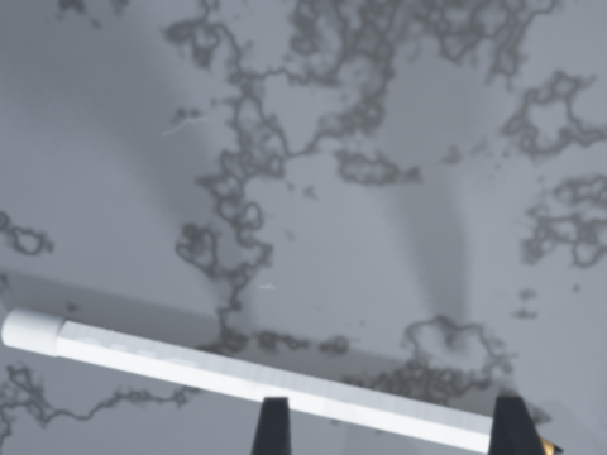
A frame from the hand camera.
Distance from the pencil at [248, 379] to the spot at pixel [180, 224] in centimeters? Roughly is fine. Write numbers in words.
Answer:
four centimetres
Distance from the spot at pixel [548, 168] to the spot at pixel [12, 240] in centimeters? Roughly is fine. Write numbers in words.
Answer:
thirteen centimetres
Distance from the spot at pixel [549, 250] to the spot at pixel [362, 451] in centimeters? Roughly is fine. Write numbers in words.
Answer:
seven centimetres
Distance from the spot at pixel [185, 144] to the spot at pixel [424, 94] in centimeters? Roughly is fine. Write numbers in words.
Answer:
five centimetres
Give me the range from the camera to the spot at pixel [549, 250]. (Unit: centimeters) Roughly is fine. Write numbers in words.
Answer:
fourteen centimetres
